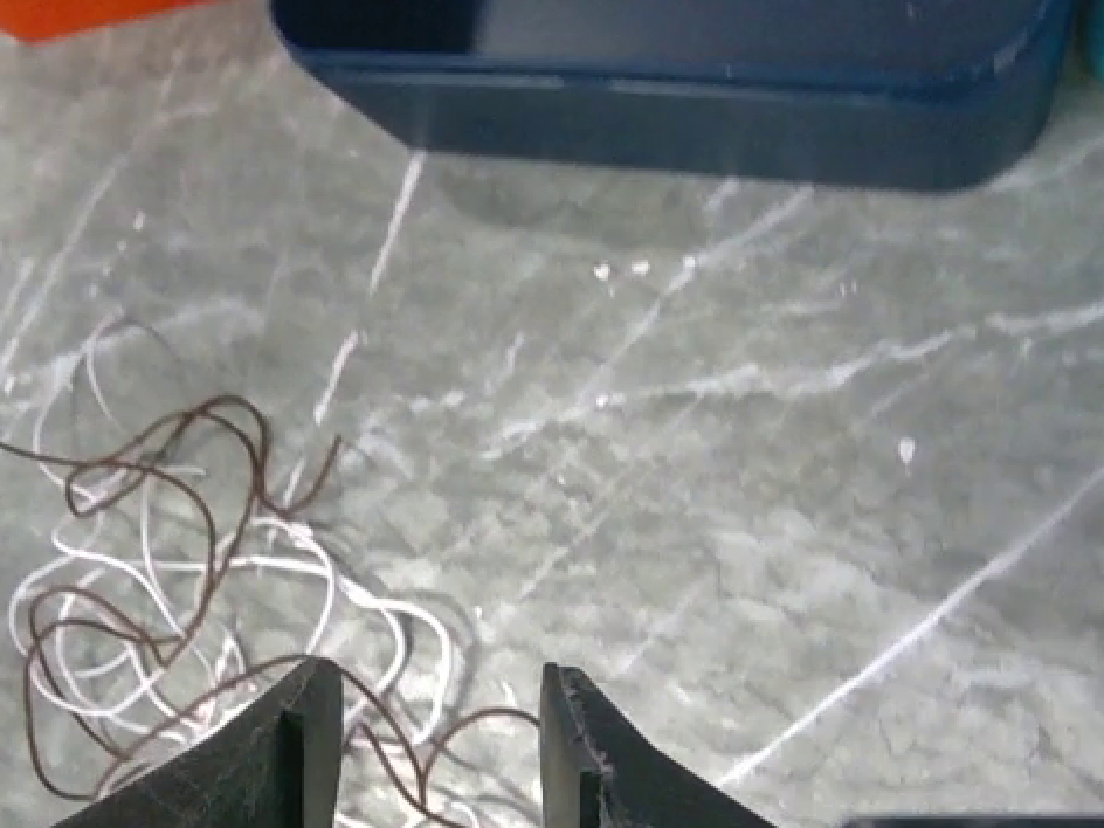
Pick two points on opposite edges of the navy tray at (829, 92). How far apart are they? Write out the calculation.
True size ≈ 16.8 cm
Opposite edges: (340, 94), (1051, 94)
Size in pixels = 1051 - 340 = 711 px
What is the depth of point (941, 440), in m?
0.241
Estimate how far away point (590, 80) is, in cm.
22.6
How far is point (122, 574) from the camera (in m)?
0.353
